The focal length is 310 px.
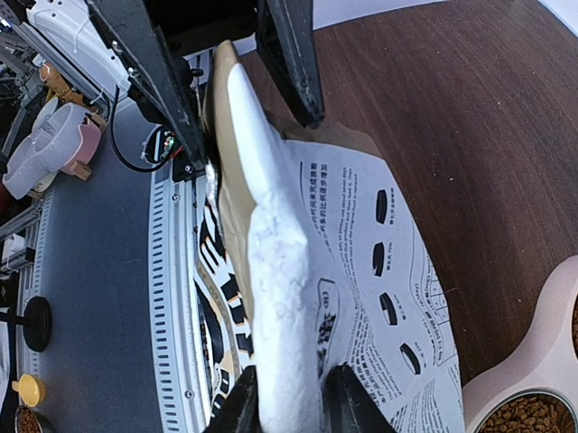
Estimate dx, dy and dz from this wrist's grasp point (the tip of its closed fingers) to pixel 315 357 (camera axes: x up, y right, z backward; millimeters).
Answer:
(19, 4, 22)

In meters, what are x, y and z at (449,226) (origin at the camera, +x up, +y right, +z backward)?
(-0.014, 0.172, -0.310)

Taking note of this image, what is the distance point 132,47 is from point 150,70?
0.038 feet

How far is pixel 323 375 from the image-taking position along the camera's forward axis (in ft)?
0.26

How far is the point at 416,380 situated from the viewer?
0.395 feet

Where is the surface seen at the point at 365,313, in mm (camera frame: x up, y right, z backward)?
(-39, 28, -115)

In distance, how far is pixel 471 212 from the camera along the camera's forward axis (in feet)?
1.01

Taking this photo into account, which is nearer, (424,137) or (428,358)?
(428,358)

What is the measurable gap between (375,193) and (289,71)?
80 mm

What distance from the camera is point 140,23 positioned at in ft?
0.27

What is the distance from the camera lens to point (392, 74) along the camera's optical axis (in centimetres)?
41.0

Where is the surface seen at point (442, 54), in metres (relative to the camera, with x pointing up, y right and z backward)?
(0.252, 0.236, -0.400)

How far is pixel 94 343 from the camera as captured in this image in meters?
0.38

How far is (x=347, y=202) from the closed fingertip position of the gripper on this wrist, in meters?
0.08

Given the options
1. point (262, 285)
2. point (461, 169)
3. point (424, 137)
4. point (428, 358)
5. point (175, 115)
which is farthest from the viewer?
point (424, 137)

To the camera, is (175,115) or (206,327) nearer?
(175,115)

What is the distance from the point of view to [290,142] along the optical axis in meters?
0.13

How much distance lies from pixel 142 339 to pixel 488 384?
416mm

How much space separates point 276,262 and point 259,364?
1.01 inches

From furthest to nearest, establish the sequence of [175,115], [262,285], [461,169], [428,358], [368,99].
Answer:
[368,99] → [461,169] → [428,358] → [175,115] → [262,285]

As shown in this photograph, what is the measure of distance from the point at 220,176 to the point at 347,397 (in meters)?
0.08

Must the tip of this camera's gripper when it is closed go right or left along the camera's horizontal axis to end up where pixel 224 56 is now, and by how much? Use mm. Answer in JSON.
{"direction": "left", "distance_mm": 26}

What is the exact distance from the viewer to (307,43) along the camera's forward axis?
0.10m

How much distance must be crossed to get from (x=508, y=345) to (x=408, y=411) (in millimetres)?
225

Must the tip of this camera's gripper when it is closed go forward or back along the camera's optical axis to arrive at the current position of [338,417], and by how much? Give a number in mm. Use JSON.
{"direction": "back", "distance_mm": 21}

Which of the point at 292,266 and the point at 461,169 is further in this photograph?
the point at 461,169

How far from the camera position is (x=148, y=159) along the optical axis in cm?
48.3
